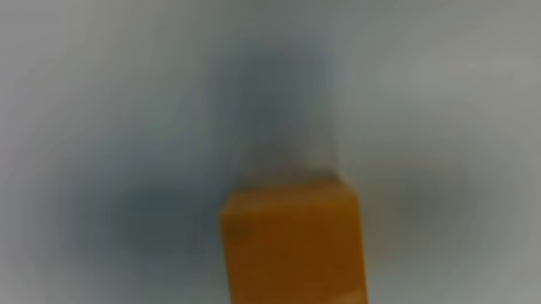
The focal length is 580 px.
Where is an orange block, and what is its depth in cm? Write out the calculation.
Pixel: (291, 237)
Edge pixels: (227, 269), (361, 251)
Span in pixels = sqrt((361 - 227)^2 + (269 - 251)^2) = 135 px
True span ≈ 3.8 cm
Depth = focal length * true span / span in pixels = 580 * 3.8 / 135 = 16.3 cm
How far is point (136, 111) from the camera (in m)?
0.19
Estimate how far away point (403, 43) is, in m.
0.19
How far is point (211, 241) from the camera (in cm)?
20.0
